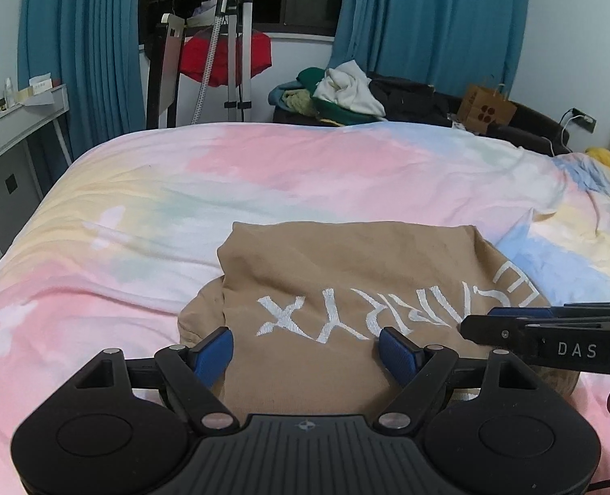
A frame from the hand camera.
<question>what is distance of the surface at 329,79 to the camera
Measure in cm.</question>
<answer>about 116.4 centimetres</answer>
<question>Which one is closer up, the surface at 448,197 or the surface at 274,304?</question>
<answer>the surface at 274,304</answer>
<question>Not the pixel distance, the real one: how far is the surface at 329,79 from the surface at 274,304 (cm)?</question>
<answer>about 125.9 centimetres</answer>
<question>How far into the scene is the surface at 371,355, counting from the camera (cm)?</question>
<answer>about 14.8 centimetres</answer>
